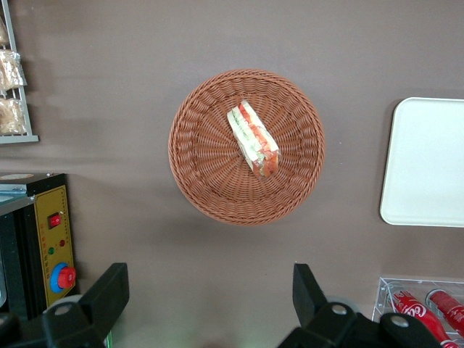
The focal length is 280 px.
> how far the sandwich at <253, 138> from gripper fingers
13.0 in
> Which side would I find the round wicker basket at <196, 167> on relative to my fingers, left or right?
Left
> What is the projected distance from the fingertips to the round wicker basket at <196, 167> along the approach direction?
16.5 in
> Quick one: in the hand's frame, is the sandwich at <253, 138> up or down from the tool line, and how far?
2.6 in up
